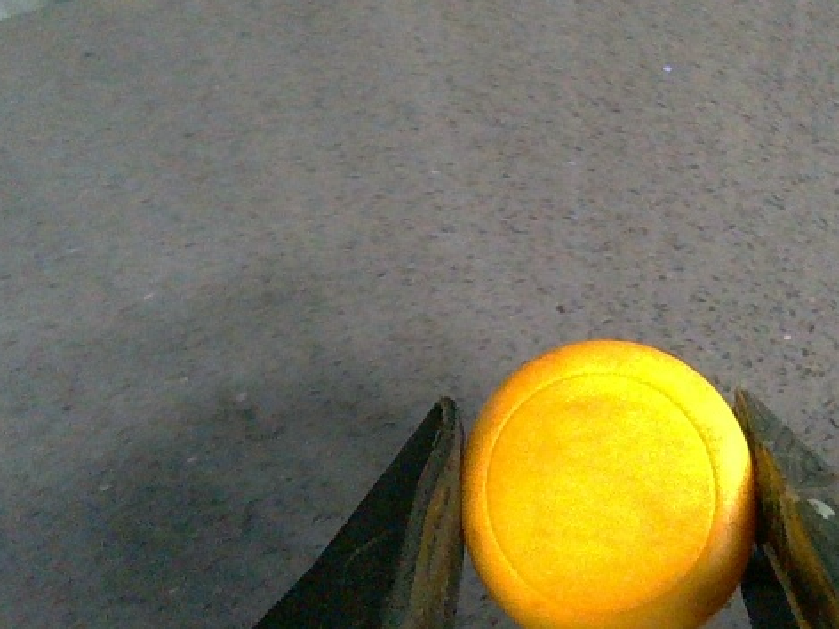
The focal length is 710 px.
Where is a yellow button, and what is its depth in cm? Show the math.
Pixel: (608, 471)
Opposite edges: (464, 499), (752, 499)
Size in the image = 752 - 464 = 288 px
True size: about 3.4 cm
Distance from the camera = focal length * true size / size in the image = 710 * 3.4 / 288 = 8.4 cm
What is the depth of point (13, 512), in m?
0.243
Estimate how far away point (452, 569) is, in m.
0.091
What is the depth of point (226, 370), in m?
0.270
